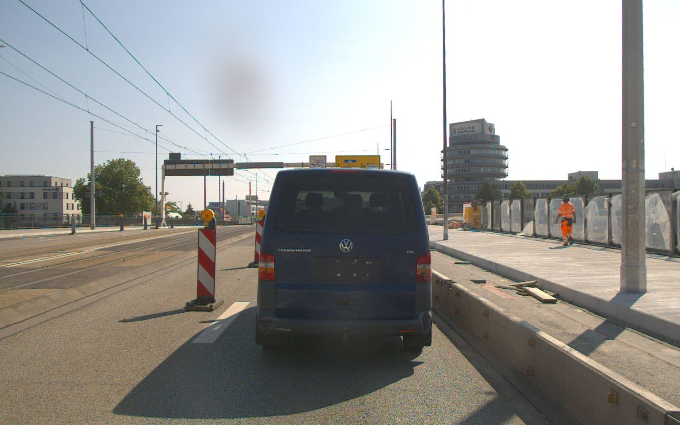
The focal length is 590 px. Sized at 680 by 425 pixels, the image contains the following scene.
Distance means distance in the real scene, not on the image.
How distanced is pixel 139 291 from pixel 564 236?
16.3 metres

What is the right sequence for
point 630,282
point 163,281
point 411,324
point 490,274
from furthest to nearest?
point 490,274, point 163,281, point 630,282, point 411,324

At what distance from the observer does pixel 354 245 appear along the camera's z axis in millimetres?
5778

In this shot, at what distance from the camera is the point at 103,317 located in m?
8.41

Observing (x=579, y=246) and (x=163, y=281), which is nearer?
(x=163, y=281)

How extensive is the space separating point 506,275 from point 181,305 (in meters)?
8.94

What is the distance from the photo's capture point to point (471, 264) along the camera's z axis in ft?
60.5

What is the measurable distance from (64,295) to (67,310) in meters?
0.82

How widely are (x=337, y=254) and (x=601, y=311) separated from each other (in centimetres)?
595

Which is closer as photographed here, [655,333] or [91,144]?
[655,333]

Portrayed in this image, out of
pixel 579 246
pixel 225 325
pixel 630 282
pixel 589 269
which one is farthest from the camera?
pixel 579 246

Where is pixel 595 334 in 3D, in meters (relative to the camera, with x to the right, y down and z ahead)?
(3.30, 1.50, 7.62)

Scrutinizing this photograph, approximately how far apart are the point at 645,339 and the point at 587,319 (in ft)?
4.68

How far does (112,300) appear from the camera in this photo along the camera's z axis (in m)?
9.93

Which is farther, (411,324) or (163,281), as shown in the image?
(163,281)

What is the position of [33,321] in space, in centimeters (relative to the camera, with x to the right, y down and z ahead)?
(-406, 137, 794)

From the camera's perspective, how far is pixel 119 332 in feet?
24.0

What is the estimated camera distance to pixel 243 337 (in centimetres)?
724

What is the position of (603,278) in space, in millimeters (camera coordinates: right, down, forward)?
(5384, 1280, 12044)

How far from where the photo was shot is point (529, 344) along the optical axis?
17.5ft

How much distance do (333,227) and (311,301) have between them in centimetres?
72

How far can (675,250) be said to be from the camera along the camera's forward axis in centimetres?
1681

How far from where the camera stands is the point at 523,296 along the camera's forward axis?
11591mm
